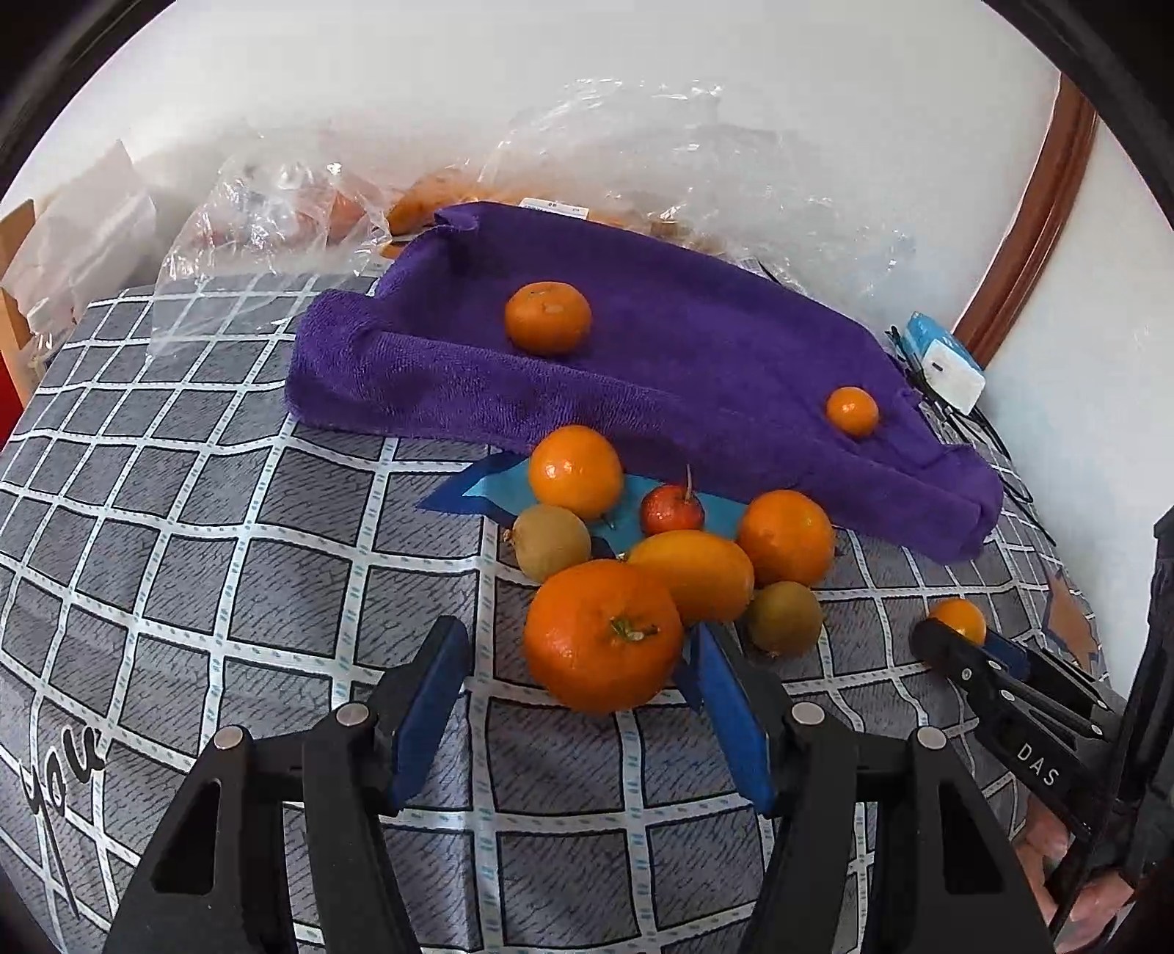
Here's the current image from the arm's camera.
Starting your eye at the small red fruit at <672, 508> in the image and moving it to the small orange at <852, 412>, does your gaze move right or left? Right.
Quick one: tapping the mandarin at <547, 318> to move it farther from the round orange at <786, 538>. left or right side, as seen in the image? Right.
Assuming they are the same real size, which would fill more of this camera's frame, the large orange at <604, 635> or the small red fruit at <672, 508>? The large orange.
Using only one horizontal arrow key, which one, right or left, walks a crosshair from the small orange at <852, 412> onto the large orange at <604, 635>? Left.
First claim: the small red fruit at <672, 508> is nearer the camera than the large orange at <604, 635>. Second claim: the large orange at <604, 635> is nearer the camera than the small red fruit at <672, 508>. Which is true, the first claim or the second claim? The second claim.
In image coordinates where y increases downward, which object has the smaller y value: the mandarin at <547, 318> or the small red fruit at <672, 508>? The mandarin.
